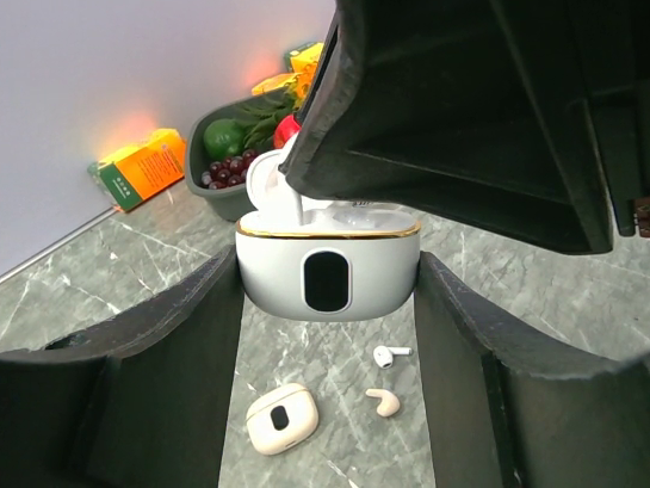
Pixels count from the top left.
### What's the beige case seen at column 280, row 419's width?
5.3 centimetres

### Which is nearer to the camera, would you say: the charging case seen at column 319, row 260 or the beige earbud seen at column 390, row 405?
the charging case

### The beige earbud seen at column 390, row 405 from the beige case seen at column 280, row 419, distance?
8.3 centimetres

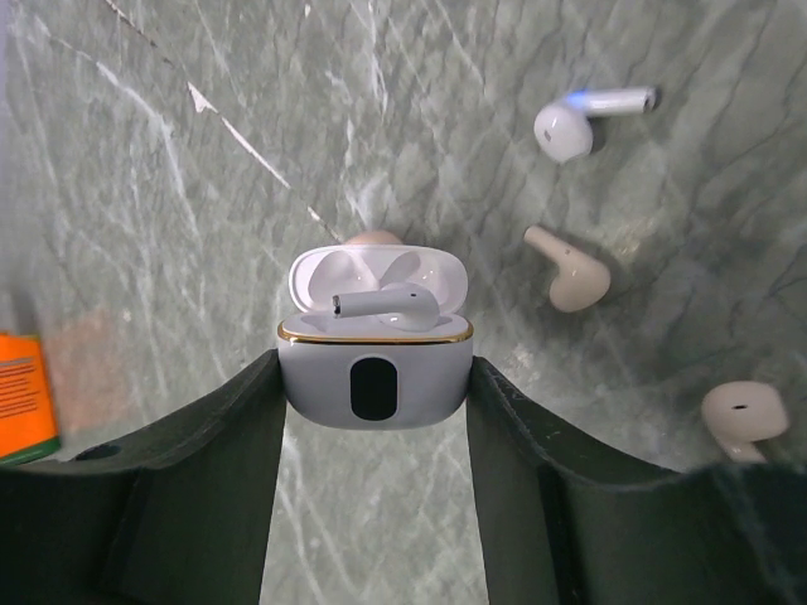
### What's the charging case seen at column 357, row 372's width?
5.1 centimetres

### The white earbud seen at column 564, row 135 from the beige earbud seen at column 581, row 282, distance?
4.2 centimetres

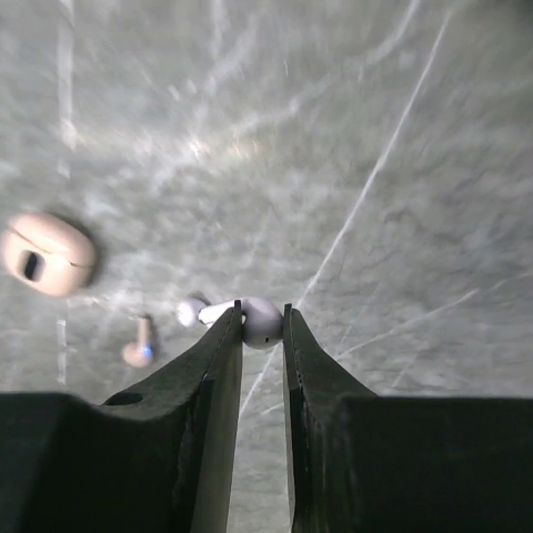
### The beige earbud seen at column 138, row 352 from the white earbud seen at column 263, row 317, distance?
15.2 centimetres

